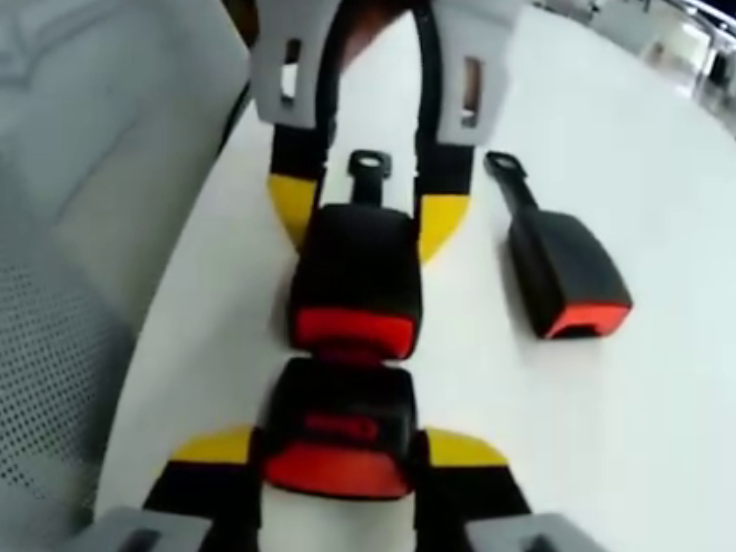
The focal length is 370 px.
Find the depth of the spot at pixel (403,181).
roughly 0.231 m
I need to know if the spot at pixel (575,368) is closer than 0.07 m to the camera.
no
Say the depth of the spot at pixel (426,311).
roughly 0.170 m
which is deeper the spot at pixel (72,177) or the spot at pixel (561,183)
the spot at pixel (561,183)
